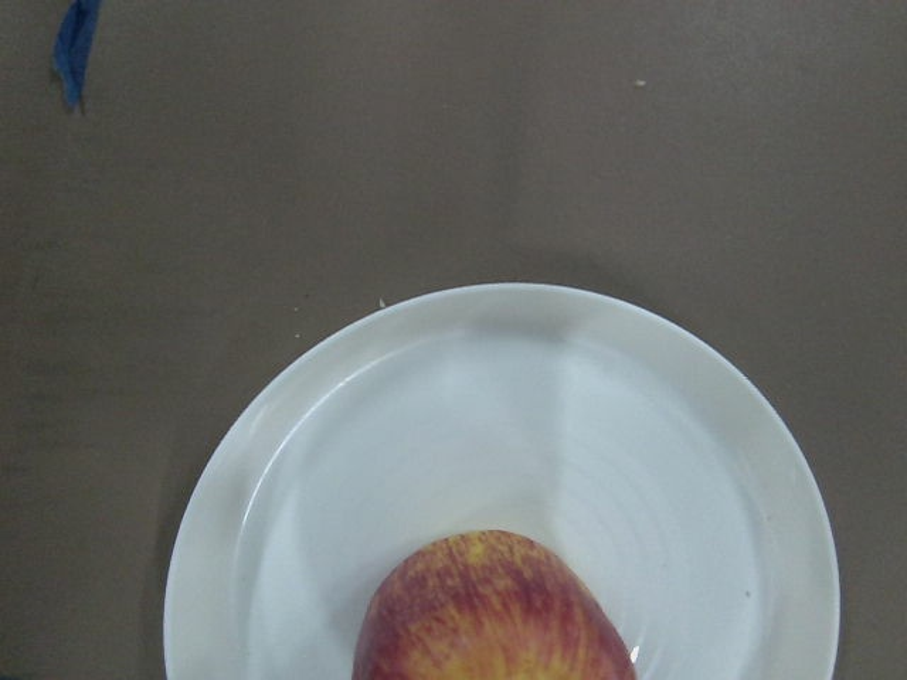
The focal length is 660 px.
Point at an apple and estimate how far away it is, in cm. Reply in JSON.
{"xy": [483, 605], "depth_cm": 13.7}
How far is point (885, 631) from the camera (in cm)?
20.1
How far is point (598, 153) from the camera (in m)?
0.193
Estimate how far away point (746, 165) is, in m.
0.196
